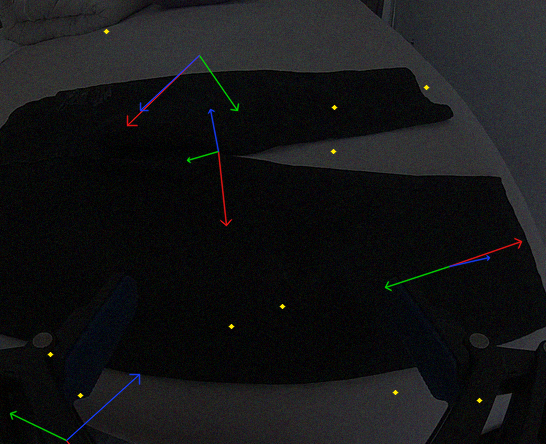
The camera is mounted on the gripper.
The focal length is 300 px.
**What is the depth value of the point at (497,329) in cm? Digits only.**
20.0

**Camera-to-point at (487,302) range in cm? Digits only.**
21.6

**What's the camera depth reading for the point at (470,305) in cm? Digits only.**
21.6

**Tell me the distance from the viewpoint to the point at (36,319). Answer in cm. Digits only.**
20.1

